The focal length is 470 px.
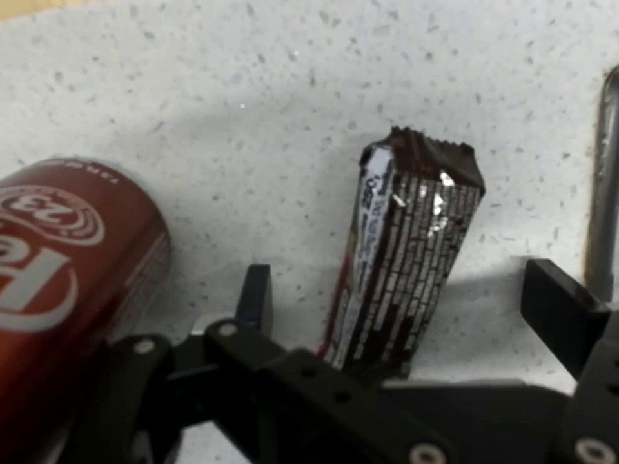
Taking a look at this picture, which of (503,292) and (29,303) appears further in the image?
(503,292)

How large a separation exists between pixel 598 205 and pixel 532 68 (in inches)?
2.01

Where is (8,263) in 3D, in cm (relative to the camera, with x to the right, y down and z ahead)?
(-5.9, 0.6, 9.2)

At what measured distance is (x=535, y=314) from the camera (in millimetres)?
153

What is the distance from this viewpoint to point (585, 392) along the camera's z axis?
0.08m

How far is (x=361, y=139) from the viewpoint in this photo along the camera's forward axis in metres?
0.14

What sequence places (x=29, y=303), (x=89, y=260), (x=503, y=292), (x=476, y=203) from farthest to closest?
1. (x=503, y=292)
2. (x=476, y=203)
3. (x=89, y=260)
4. (x=29, y=303)

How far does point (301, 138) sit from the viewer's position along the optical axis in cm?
14.5

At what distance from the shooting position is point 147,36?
0.13m

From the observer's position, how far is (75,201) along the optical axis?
12.1 cm

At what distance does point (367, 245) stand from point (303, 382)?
0.06m

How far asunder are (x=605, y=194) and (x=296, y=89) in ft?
0.34

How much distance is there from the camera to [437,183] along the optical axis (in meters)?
0.13

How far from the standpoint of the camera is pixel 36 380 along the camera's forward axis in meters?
0.09

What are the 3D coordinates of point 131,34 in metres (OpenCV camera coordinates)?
(-0.051, -0.057, 0.134)

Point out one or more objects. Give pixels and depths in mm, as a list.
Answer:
- can (16, 283): 90 mm
- wrapped bar (405, 254): 130 mm
- table (255, 186): 152 mm

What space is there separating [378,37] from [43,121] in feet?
0.34

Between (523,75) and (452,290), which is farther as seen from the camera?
(452,290)
